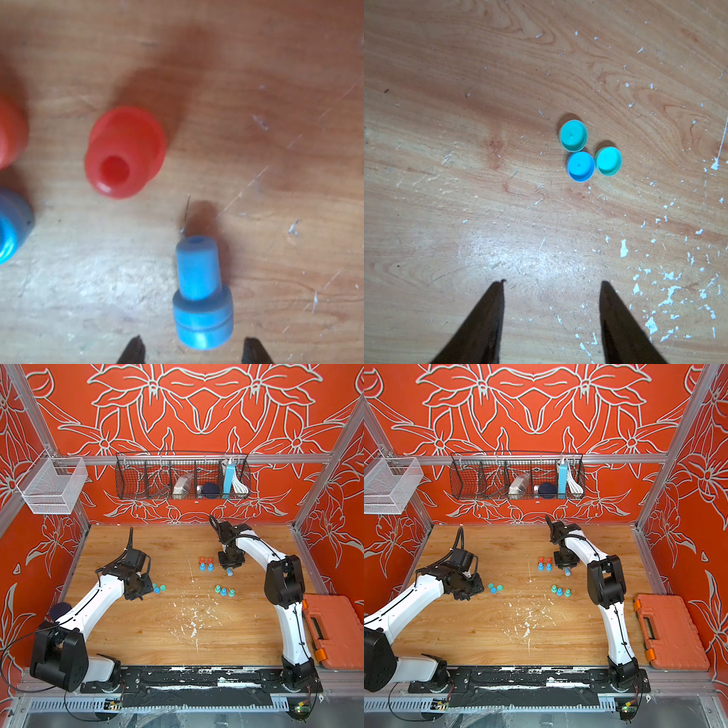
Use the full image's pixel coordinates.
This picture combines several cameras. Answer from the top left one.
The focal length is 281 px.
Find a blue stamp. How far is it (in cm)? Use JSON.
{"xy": [200, 294], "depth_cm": 11.6}
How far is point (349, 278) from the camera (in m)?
0.143
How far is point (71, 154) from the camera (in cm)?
11.1
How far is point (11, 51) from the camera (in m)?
0.097
